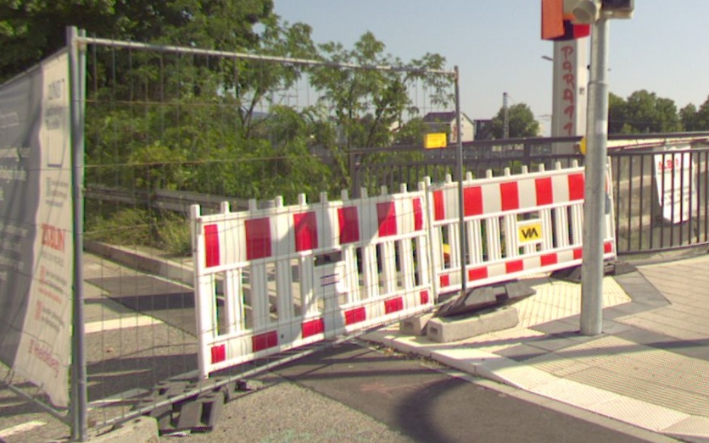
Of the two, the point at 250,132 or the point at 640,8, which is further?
the point at 250,132

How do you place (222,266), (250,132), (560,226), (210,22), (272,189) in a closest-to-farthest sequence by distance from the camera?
(560,226) < (222,266) < (272,189) < (250,132) < (210,22)

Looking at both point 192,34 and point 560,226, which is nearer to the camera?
point 560,226

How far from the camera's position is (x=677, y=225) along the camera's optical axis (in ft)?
27.4

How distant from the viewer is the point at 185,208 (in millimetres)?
4732

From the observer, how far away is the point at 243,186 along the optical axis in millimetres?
14215

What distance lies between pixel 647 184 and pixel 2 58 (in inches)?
635

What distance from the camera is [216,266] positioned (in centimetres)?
1090

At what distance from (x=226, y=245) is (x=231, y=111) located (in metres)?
5.66

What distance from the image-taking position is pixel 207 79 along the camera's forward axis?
20160 mm

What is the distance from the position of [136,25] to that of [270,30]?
4.94 m

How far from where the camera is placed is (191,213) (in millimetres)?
4882

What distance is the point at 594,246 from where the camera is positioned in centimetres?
596

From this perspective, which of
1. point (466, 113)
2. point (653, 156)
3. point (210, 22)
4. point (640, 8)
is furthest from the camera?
point (210, 22)

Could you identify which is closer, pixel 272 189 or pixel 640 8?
pixel 640 8

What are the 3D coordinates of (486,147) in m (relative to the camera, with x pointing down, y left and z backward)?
(-0.73, -1.36, -8.59)

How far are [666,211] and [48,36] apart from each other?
1740 centimetres

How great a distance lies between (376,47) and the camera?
1665cm

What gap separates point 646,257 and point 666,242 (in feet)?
5.32

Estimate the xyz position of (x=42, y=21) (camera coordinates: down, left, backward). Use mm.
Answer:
(-4883, 7665, -21994)

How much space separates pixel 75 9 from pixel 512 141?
1834 cm

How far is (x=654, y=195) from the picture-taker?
10.0 m

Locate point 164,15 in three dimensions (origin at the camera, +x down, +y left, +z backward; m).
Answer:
(-5.70, 5.33, -24.52)
